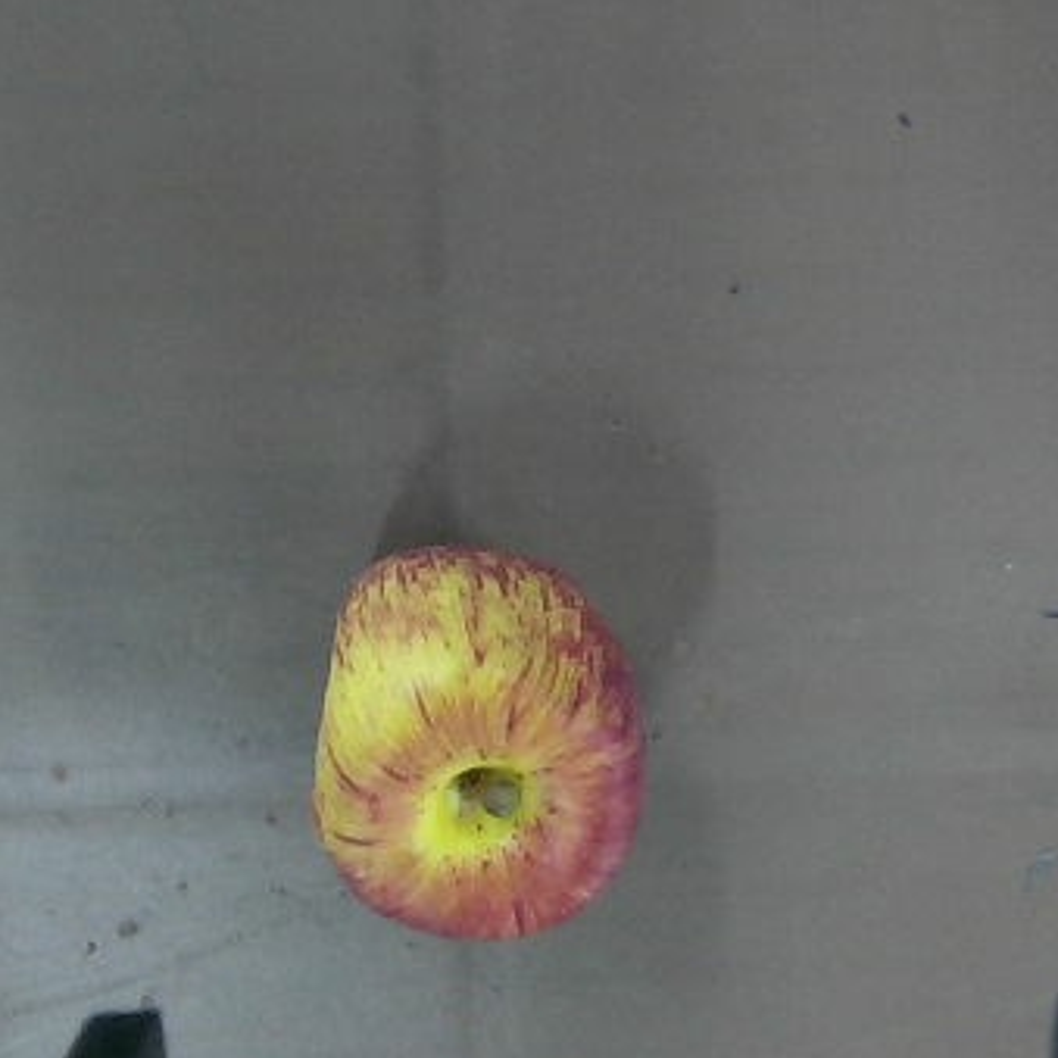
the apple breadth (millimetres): 58
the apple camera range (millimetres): 254
